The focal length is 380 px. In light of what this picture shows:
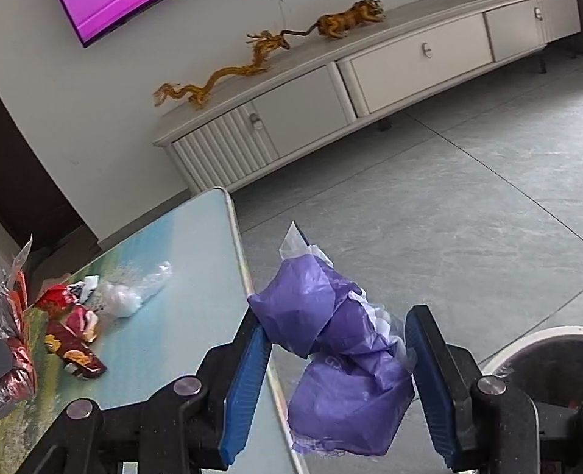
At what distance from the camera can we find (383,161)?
124.4 cm

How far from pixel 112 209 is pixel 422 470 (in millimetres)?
1535

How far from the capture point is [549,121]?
1.012m

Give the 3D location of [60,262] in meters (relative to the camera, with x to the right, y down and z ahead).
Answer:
(-1.368, 0.164, 1.905)

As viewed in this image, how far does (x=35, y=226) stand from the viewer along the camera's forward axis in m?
2.106

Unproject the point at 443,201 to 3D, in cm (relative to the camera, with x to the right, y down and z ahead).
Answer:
(41.9, -9.7, 97.8)

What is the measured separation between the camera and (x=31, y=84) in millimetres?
1153

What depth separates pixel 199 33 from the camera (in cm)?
119.1

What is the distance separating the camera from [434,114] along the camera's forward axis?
133.5 cm

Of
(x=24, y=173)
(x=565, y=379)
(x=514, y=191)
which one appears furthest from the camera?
(x=24, y=173)

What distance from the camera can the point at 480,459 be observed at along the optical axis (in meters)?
0.061

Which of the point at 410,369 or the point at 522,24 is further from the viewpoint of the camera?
the point at 522,24

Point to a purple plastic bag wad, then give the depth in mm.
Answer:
[344, 362], 106 mm

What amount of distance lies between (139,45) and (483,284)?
4.413 feet

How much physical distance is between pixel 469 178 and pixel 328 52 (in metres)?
0.591

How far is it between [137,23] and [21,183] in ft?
4.882

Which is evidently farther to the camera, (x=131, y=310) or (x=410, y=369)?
(x=131, y=310)

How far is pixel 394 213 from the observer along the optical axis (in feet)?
3.377
